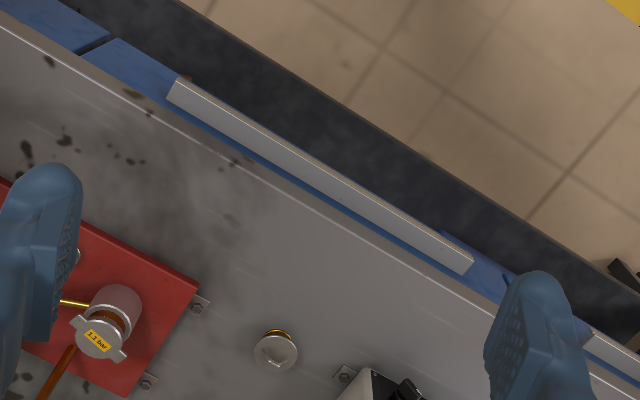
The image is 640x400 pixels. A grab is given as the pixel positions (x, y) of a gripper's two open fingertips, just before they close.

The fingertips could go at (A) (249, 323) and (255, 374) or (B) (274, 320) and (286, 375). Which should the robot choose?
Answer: B

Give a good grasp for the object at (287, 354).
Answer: [[246, 345], [306, 352]]

